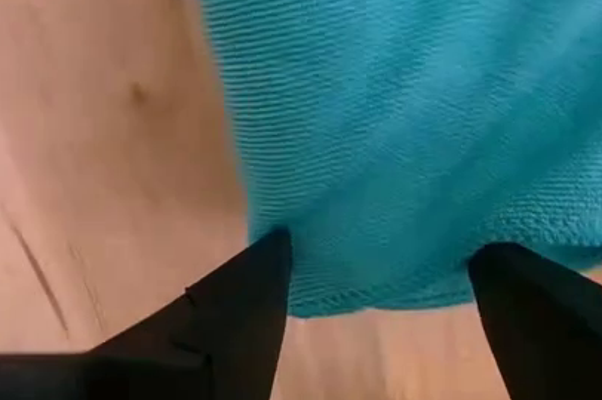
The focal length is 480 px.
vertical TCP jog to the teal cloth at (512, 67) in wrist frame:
Up 4.1 cm.
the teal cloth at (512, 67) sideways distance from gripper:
Right 2.5 cm.
